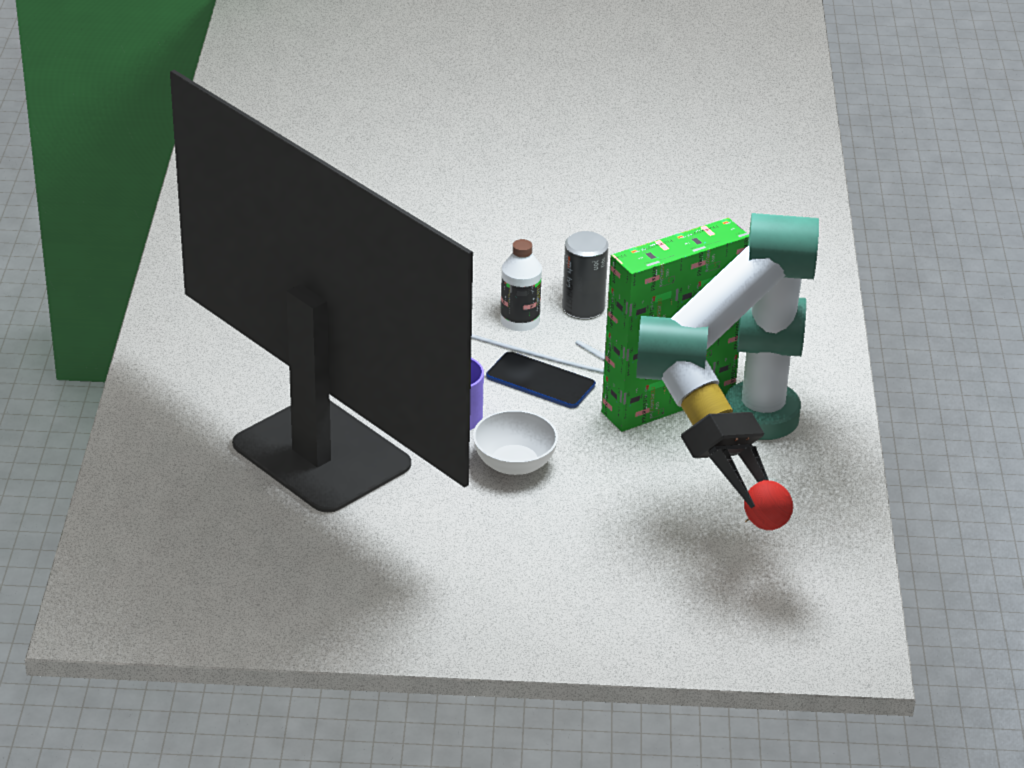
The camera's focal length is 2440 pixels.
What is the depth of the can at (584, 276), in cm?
373.0
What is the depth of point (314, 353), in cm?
327.3
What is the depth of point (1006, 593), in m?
4.623
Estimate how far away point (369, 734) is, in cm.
428.2
